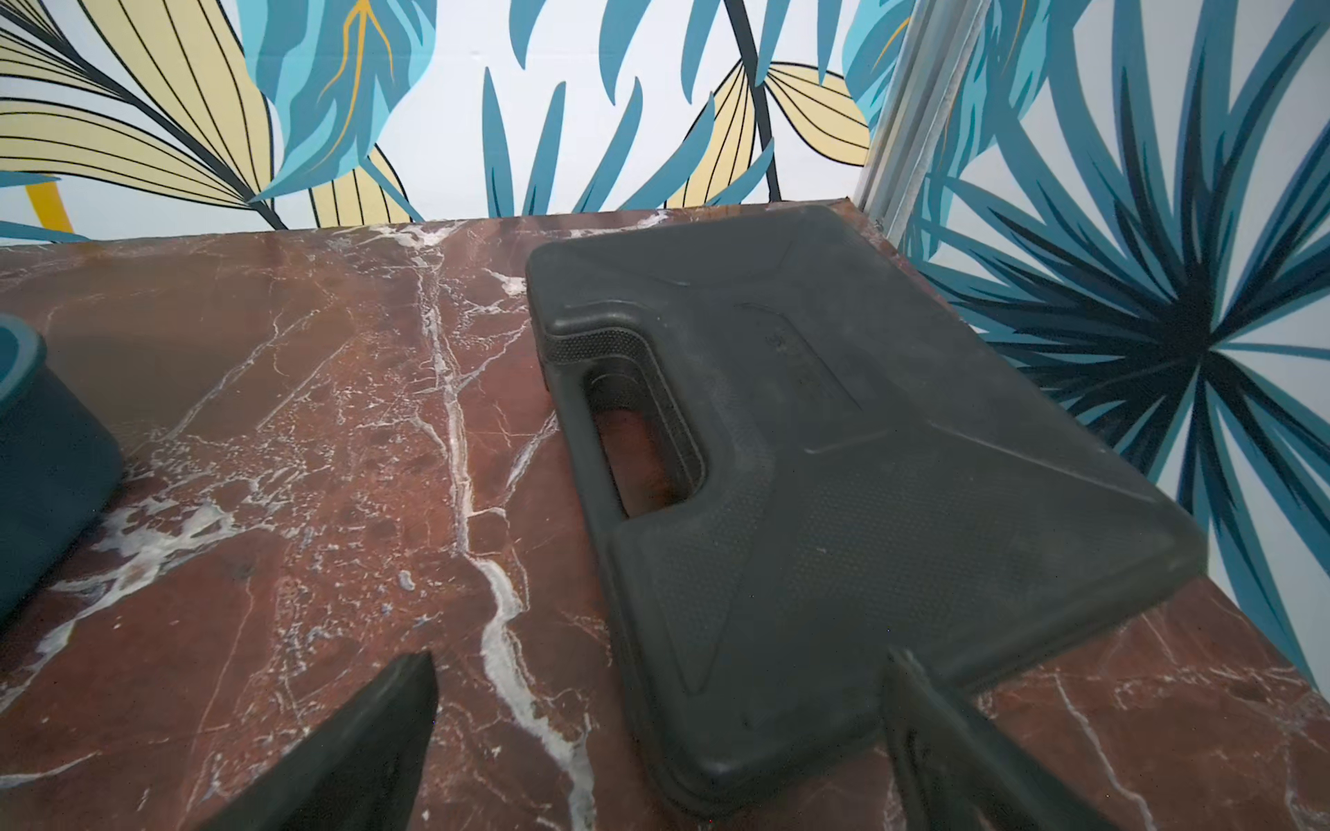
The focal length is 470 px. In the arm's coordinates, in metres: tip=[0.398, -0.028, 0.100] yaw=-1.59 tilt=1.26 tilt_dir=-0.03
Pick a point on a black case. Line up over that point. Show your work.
Black case: pixel (864, 469)
Spot straight below the gripper: (652, 714)
Offset right in the picture ~ 0.070 m
Offset up in the picture ~ 0.066 m
Picture right, in the arm's axes = (cos(yaw), sin(yaw)) = (cos(-1.59), sin(-1.59)) = (-0.019, -1.000)
Picture up, in the arm's axes = (-sin(yaw), cos(yaw)) = (1.000, -0.019)
Move = offset right * picture right + offset up * picture up = 0.070 * (-0.019, -1.000) + 0.066 * (1.000, -0.019) = (0.065, -0.071) m
Goal = tip + move = (0.398, -0.028) + (0.065, -0.071) = (0.463, -0.099) m
Distance to move = sqrt(0.065**2 + (-0.071)**2) = 0.096 m
Lined up to begin with (within 0.02 m)? 0.096 >= 0.02, so no
